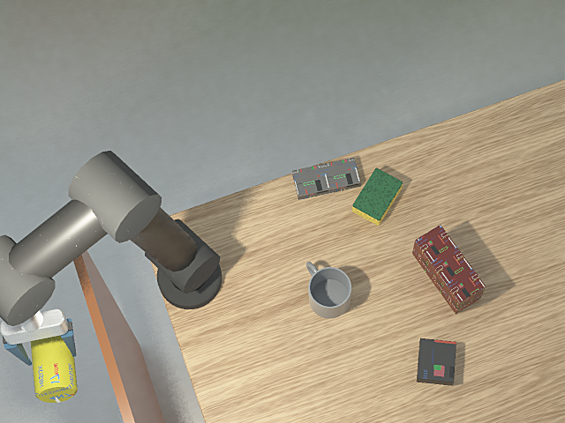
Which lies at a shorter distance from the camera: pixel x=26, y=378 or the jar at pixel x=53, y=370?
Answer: jar at pixel x=53, y=370
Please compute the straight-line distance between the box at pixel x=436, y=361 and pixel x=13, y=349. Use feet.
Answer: 3
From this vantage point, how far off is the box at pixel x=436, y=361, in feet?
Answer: 8
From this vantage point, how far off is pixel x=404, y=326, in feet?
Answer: 8
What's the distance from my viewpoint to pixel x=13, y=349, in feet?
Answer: 7
